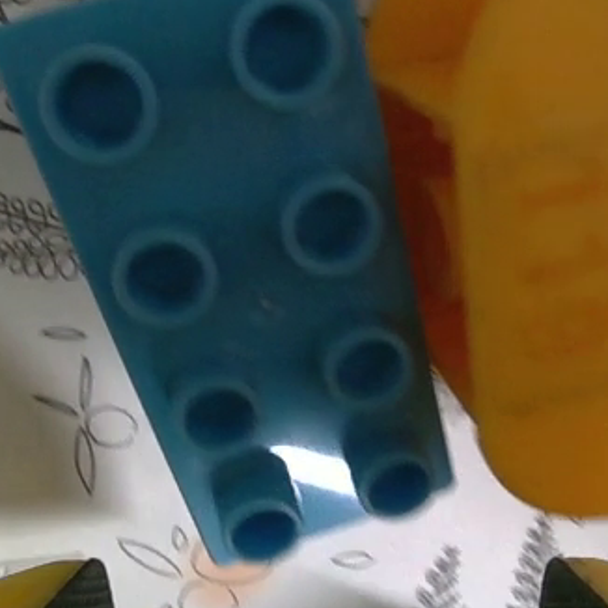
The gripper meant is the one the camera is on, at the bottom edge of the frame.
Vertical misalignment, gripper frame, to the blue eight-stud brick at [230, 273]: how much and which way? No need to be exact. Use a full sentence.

To bring the jaws onto the blue eight-stud brick at [230, 273] vertically in the wrist view, the gripper should travel 2 inches up.

